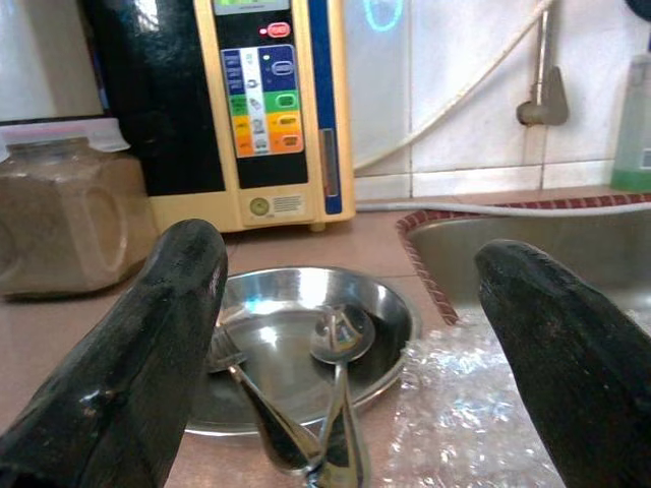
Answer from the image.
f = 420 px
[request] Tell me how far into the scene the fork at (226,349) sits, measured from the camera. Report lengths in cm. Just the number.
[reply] 25.0
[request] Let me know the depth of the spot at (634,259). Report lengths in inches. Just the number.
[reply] 20.4
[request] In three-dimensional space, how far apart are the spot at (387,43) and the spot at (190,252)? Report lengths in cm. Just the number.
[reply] 52.2
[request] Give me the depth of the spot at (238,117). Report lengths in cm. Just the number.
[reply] 38.9
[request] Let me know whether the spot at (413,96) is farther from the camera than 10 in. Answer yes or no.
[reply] yes
